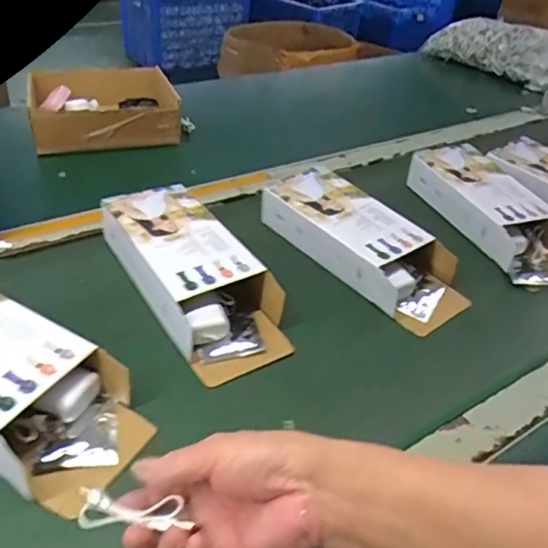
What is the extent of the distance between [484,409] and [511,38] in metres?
1.03

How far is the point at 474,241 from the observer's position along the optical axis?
0.70 m

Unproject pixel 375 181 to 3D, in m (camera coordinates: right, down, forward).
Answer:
(0.151, -0.138, 0.828)

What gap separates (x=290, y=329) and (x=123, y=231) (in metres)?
0.27

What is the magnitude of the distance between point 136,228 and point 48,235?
0.12 meters

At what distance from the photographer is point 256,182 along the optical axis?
0.74 m

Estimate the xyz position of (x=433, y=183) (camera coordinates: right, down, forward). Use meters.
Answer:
(0.214, -0.121, 0.749)

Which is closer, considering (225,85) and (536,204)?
(536,204)

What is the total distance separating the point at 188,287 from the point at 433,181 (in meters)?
0.40

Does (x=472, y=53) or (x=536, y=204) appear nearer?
(x=536, y=204)

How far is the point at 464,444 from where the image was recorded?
0.46 metres

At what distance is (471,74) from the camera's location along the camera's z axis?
129.4cm

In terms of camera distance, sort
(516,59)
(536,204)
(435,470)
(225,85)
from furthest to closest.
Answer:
1. (225,85)
2. (516,59)
3. (536,204)
4. (435,470)

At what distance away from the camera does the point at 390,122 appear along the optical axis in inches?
59.23

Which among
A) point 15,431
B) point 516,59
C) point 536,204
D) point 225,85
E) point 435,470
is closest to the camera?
point 435,470

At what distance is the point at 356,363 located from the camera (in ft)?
2.40

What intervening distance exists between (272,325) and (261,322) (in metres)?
0.01

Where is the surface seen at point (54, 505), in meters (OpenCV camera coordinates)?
(-0.155, 0.163, 0.394)

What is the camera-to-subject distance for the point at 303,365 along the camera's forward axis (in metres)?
0.75

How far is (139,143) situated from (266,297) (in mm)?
388

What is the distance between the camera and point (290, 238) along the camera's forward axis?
67.5 cm

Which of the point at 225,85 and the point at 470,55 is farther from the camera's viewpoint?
the point at 225,85

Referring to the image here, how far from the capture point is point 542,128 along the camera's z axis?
1032 mm
